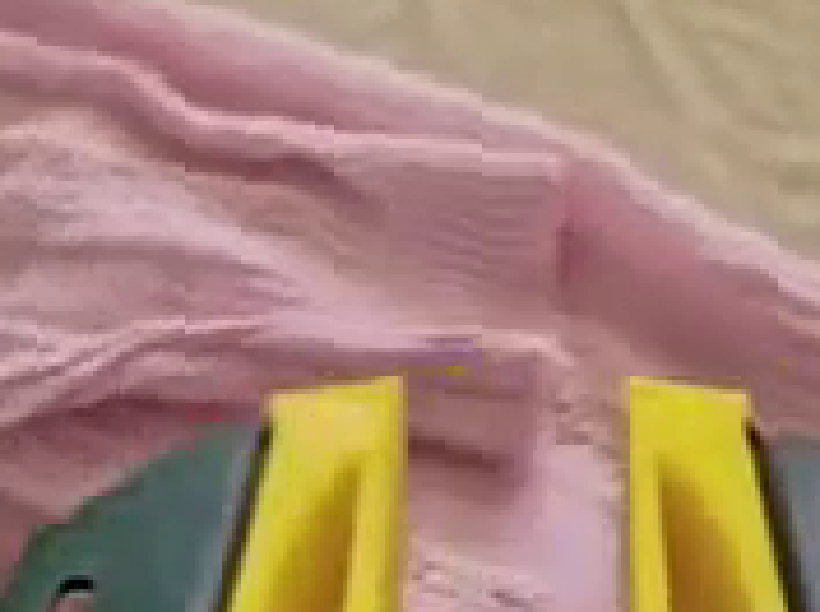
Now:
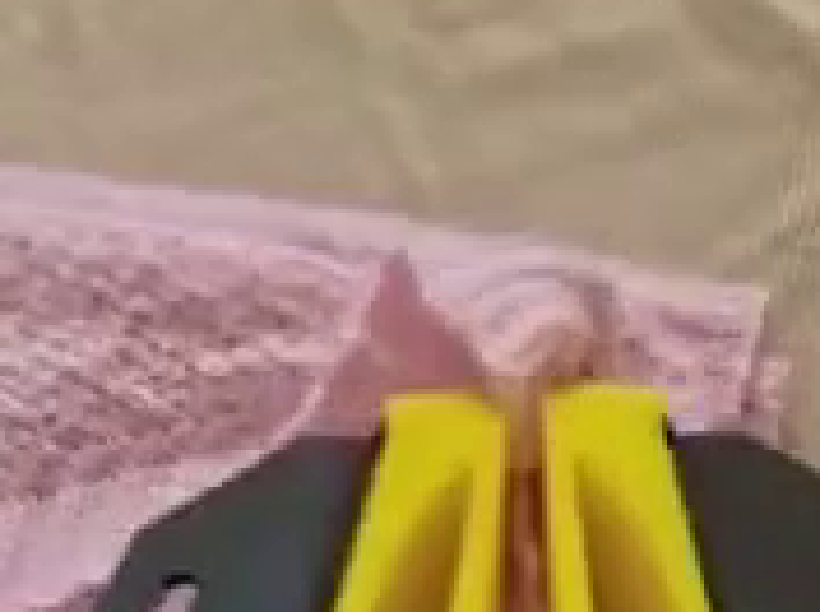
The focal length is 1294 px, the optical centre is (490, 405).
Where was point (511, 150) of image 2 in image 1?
[798, 224]
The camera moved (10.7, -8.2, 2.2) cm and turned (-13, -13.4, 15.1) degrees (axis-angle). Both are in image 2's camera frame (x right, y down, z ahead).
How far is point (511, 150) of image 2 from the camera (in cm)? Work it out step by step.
Match in image 1: (798, 224)
Lens distortion: small
Without the rotation = (798, 224) rotated by (13, 13.4, -15.1) degrees = (1064, -252)
Shift in x = 1064 − 511 = 553 px
Pixels from centre = 1064 − 490 = 574 px
Depth = (focal length × move right − pixels from centre × move ahead) / shift = (1294 × 10.7 − 574 × 2.2) / 553 = (13845.8 − 1262.8) / 553 = 12583 / 553 = 22.8 cm
